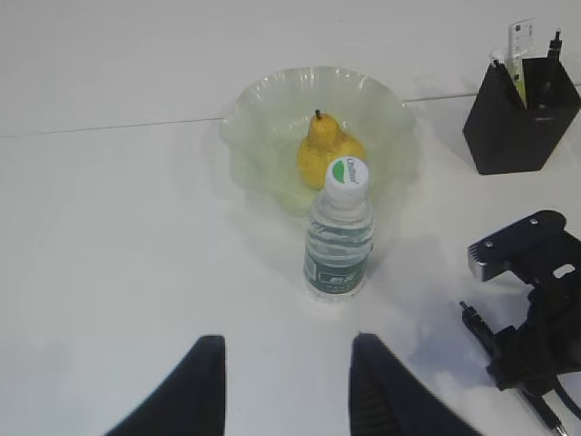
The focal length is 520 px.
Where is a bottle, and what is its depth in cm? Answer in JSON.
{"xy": [339, 237], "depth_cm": 41.5}
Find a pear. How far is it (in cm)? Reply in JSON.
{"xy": [321, 147], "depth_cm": 53.8}
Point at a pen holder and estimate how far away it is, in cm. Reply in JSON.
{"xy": [519, 126], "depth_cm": 53.0}
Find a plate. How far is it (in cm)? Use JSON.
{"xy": [256, 116], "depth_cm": 60.8}
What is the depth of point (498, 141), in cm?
55.1
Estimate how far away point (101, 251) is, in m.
0.553
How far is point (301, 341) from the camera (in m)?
0.494
